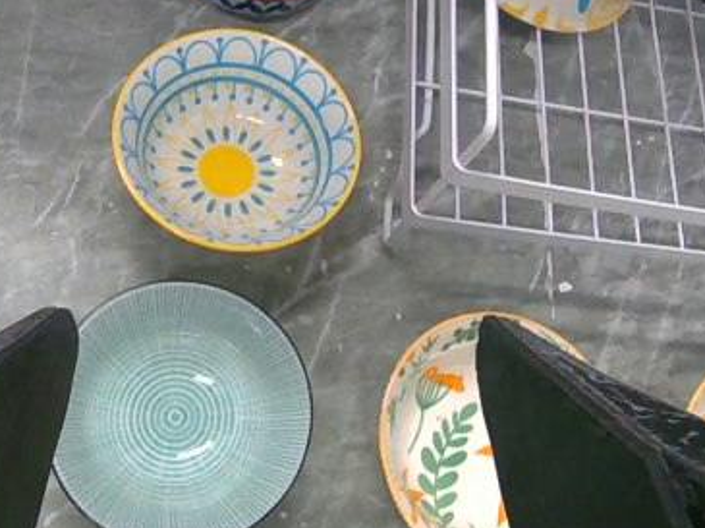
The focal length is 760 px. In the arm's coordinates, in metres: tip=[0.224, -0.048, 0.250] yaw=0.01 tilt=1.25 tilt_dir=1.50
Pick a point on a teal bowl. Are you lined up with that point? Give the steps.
Teal bowl: at (186, 436)
Spot straight below the gripper: (189, 444)
Offset right in the picture ≈ -0.002 m
Offset up in the picture ≈ 0.004 m
Picture right, in the arm's axes = (cos(yaw), sin(yaw)) = (cos(0.01), sin(0.01)) = (1.000, 0.010)
Picture up, in the arm's axes = (-sin(yaw), cos(yaw)) = (-0.010, 1.000)
Move = offset right × picture right + offset up × picture up = -0.002 × (1.000, 0.010) + 0.004 × (-0.010, 1.000) = (-0.002, 0.004) m
Goal = tip + move = (0.224, -0.048) + (-0.002, 0.004) = (0.222, -0.044) m
Distance to move = √((-0.002)² + 0.004²) = 0.004 m
Lined up (within 0.02 m)? 0.004 < 0.02, so yes
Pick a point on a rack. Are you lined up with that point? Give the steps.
Rack: at (665, 132)
Spot straight below the gripper: (189, 444)
Offset right in the picture ≈ 0.302 m
Offset up in the picture ≈ 0.205 m
Picture right, in the arm's axes = (cos(yaw), sin(yaw)) = (cos(0.01), sin(0.01)) = (1.000, 0.010)
Picture up, in the arm's axes = (-sin(yaw), cos(yaw)) = (-0.010, 1.000)
Move = offset right × picture right + offset up × picture up = 0.302 × (1.000, 0.010) + 0.205 × (-0.010, 1.000) = (0.300, 0.208) m
Goal = tip + move = (0.224, -0.048) + (0.300, 0.208) = (0.524, 0.160) m
Distance to move = √(0.300² + 0.208²) = 0.365 m
Lined up (within 0.02 m)? 0.365 ≥ 0.02, so no
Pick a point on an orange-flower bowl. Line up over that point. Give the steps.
Orange-flower bowl: at (439, 461)
Spot straight below the gripper: (189, 444)
Offset right in the picture ≈ 0.127 m
Offset up in the picture ≈ -0.004 m
Picture right, in the arm's axes = (cos(yaw), sin(yaw)) = (cos(0.01), sin(0.01)) = (1.000, 0.010)
Picture up, in the arm's axes = (-sin(yaw), cos(yaw)) = (-0.010, 1.000)
Move = offset right × picture right + offset up × picture up = 0.127 × (1.000, 0.010) + (-0.004) × (-0.010, 1.000) = (0.127, -0.003) m
Goal = tip + move = (0.224, -0.048) + (0.127, -0.003) = (0.351, -0.051) m
Distance to move = √(0.127² + (-0.003)²) = 0.127 m
Lined up before moving (within 0.02 m)? 0.127 ≥ 0.02, so no
